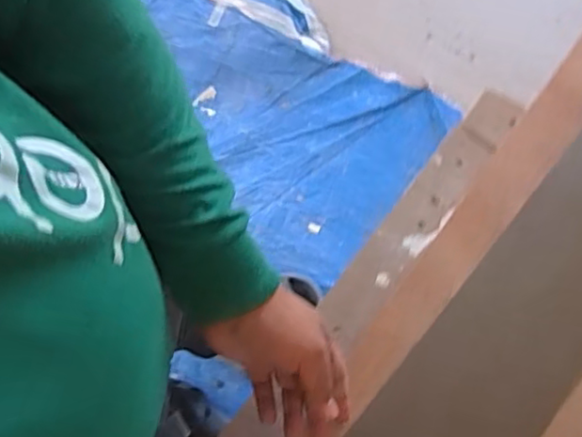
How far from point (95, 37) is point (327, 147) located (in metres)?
1.12

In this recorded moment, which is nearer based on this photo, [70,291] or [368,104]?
[70,291]

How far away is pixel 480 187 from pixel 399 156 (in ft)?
2.82

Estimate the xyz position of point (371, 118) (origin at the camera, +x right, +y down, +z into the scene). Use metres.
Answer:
(0.179, -0.215, 1.482)

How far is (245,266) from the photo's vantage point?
447 mm

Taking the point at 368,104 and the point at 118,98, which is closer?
the point at 118,98

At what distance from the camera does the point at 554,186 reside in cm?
58.3

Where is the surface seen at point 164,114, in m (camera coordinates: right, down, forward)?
(-0.076, -0.061, 0.401)

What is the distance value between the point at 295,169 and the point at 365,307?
0.91 m

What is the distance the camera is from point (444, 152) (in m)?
0.62

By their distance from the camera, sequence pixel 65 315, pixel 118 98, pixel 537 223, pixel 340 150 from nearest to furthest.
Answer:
pixel 65 315
pixel 118 98
pixel 537 223
pixel 340 150

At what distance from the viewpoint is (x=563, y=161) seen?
0.60 meters

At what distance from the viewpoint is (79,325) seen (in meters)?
0.30

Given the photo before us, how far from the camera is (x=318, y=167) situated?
1459 millimetres

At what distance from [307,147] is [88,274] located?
1193 mm

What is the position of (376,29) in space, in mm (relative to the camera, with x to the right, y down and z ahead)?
(197, -428, 1568)

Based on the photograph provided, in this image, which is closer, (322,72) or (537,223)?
(537,223)

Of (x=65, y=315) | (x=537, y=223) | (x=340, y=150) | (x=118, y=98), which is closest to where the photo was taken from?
(x=65, y=315)

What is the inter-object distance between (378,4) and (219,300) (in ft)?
4.24

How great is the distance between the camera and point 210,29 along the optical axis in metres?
1.54

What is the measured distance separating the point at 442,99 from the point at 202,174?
3.733 feet

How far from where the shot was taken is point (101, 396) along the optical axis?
314 mm

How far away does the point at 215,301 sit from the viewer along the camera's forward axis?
17.61 inches
